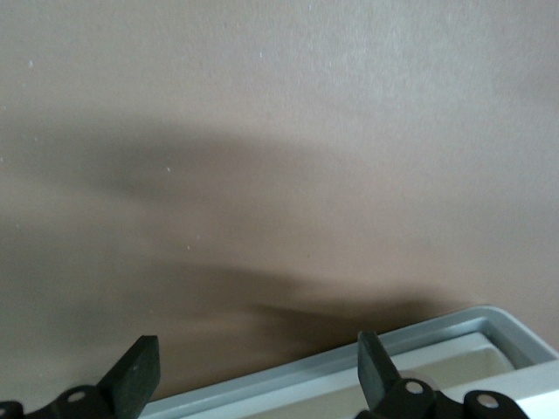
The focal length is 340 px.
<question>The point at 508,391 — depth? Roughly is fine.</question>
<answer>6 inches.</answer>
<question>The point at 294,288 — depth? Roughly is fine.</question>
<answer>8 inches.</answer>
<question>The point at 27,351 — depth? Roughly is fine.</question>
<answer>8 inches.</answer>
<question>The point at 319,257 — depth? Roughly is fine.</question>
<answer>8 inches.</answer>
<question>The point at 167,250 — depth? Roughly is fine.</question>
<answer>8 inches.</answer>
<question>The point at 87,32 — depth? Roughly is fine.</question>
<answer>6 inches.</answer>
